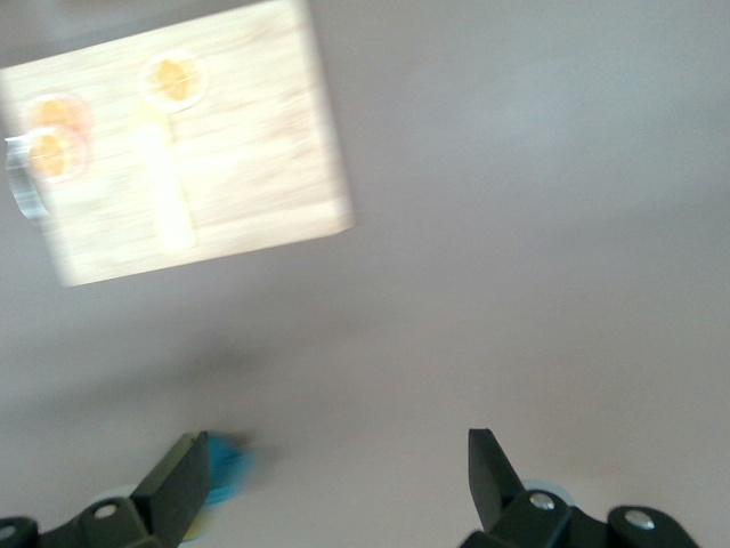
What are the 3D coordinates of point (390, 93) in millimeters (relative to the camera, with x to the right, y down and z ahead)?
(23, -188, 453)

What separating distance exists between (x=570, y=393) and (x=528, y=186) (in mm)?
249

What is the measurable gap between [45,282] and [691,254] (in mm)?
735

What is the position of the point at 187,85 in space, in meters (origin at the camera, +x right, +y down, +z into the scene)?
(-0.185, -0.196, 0.449)

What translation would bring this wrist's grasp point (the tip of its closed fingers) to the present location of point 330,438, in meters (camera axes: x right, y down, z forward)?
(-0.036, 0.144, 0.386)

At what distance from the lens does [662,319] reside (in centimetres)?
49.3

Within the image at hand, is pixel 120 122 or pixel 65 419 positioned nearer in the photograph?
pixel 120 122

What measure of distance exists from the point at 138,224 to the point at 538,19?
0.469 m

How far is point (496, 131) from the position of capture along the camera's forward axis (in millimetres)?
457

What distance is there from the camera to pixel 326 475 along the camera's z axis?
56.1 centimetres

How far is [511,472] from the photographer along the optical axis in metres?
0.117

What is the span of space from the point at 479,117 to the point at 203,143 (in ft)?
0.948

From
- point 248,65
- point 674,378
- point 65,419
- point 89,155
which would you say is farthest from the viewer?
point 65,419

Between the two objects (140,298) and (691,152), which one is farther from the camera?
(140,298)

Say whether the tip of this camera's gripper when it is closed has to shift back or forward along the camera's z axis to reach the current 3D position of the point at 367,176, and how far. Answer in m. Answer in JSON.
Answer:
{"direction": "forward", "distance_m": 0.310}

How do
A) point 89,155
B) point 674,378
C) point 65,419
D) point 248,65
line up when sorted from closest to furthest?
point 248,65 < point 89,155 < point 674,378 < point 65,419

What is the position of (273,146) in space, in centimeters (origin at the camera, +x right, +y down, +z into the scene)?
(-9.9, -13.5, 46.0)

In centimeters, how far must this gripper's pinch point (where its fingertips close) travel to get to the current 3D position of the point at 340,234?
34.2

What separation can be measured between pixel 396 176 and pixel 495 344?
222mm

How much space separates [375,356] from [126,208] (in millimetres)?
326

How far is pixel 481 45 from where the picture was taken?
17.27 inches

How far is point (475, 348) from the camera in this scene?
0.513 meters

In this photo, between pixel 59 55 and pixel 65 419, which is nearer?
pixel 59 55

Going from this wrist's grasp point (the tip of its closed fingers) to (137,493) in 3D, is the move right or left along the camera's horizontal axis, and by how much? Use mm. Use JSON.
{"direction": "left", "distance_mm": 48}

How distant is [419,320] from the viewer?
0.508 meters

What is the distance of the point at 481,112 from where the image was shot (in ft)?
1.487

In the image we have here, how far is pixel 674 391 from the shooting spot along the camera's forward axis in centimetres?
51.2
